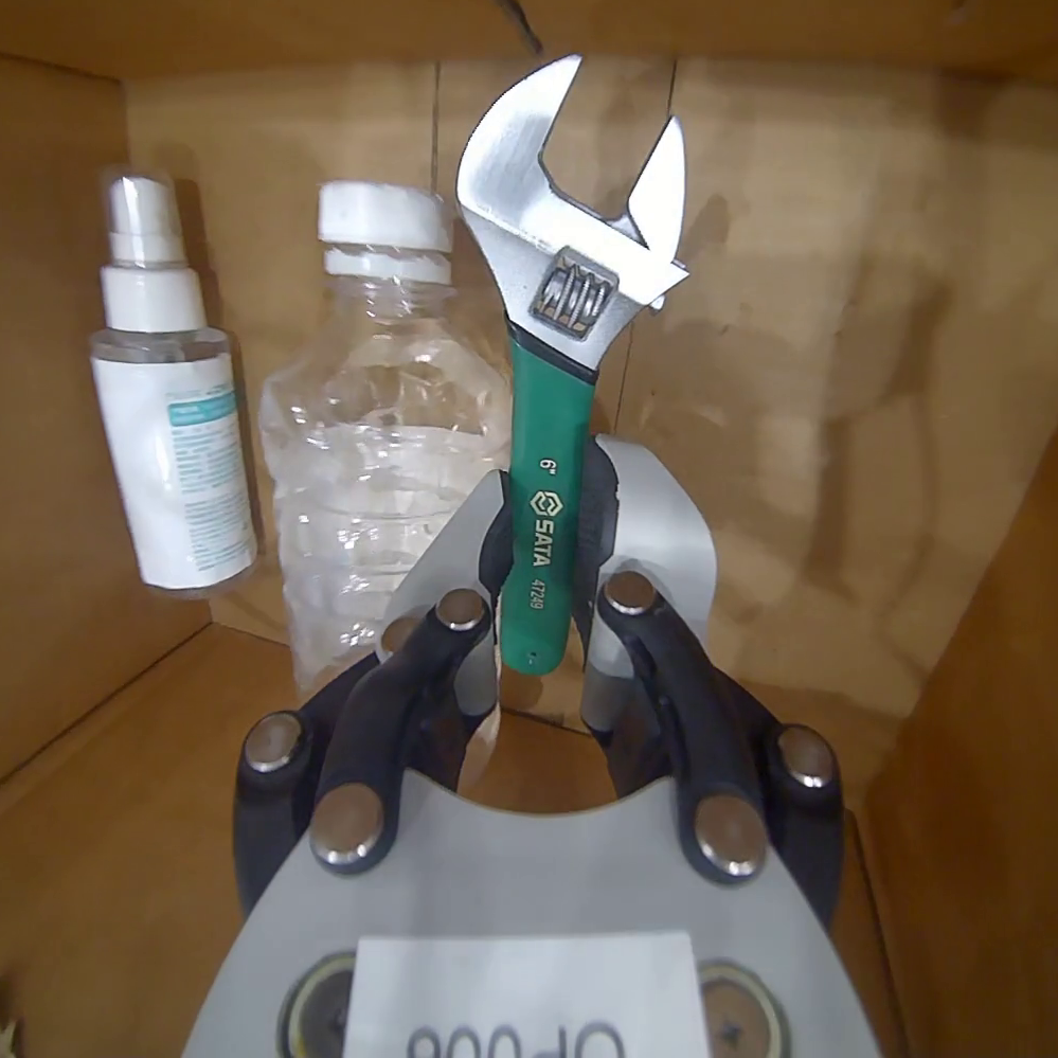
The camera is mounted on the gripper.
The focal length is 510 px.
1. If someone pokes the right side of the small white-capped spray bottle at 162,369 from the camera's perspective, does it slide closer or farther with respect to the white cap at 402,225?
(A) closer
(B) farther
(B)
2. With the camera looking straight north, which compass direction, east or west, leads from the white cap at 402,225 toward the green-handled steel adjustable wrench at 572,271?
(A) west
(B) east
(B)
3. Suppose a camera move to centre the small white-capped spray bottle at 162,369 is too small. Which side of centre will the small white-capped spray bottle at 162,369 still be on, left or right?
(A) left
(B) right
(A)
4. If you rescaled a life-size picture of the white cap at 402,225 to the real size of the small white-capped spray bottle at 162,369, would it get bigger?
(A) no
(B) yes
(B)
